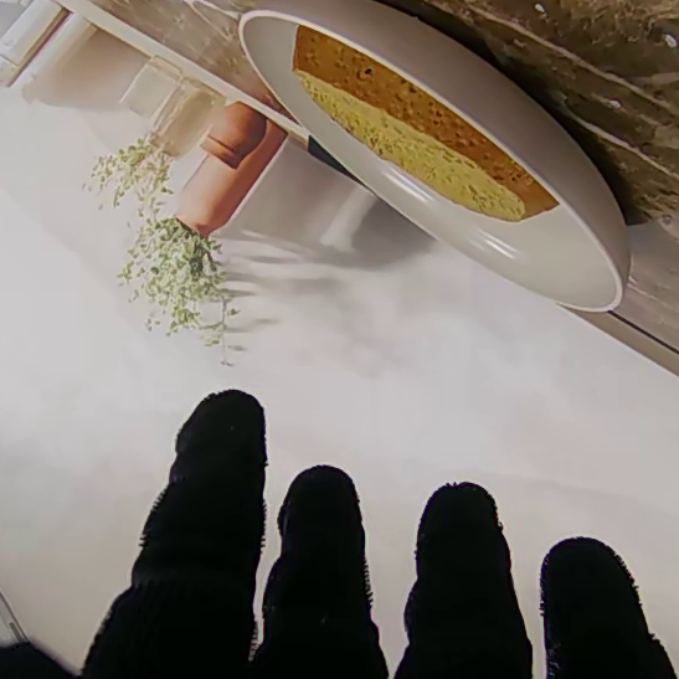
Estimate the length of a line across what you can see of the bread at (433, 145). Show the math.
True span ≈ 15.1 cm
Endpoints: (295, 49), (532, 214)
Apparent span = √((532 − 295)² + (214 − 49)²) = 289 px
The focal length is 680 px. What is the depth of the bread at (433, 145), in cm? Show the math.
Depth = focal length × true span / apparent span = 680 × 15.1 / 289 = 35.5 cm
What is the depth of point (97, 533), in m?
0.797
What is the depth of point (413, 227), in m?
0.701
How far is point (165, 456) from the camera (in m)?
0.781
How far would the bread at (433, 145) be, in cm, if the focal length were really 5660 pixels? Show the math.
Depth = focal length × true span / apparent span = 5660 × 15.1 / 289 = 295.7 cm
